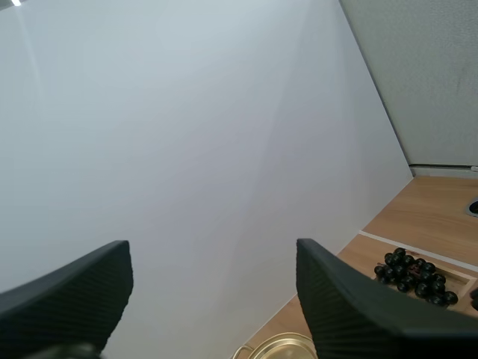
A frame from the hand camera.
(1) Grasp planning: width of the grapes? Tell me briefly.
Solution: Best guess: 6.5 cm.
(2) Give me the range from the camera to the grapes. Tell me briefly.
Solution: 54.7 cm, roughly.
